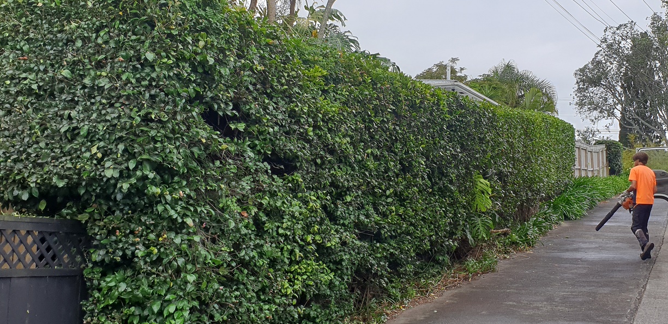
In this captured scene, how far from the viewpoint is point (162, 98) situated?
15.6ft

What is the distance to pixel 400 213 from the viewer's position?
26.9ft

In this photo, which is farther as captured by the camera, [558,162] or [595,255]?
[558,162]

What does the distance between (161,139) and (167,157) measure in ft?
0.39

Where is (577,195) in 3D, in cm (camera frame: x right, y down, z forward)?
(659, 90, 1934)

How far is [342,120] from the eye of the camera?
691 cm

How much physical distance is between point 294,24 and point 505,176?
4722 mm

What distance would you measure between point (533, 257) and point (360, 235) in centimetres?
568

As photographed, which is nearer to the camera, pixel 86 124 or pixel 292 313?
pixel 86 124

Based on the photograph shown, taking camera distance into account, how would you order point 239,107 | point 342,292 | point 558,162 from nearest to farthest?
point 239,107 → point 342,292 → point 558,162

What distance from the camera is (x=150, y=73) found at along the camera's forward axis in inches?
186

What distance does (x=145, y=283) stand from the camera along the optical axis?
15.6ft

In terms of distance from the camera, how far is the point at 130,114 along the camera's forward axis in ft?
15.2

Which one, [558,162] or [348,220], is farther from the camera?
[558,162]

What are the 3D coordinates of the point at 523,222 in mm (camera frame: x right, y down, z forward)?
(3870, 1250, 14710)

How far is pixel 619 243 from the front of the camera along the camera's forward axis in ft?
45.3

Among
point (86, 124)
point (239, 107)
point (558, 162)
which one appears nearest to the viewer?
point (86, 124)

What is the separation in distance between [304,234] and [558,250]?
8225 millimetres

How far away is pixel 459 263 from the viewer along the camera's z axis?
1091cm

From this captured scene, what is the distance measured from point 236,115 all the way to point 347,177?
1.77 m

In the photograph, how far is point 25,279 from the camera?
4.57m

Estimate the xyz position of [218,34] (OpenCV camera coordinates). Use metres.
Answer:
(-0.81, -0.90, 5.20)

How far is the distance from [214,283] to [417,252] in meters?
4.53
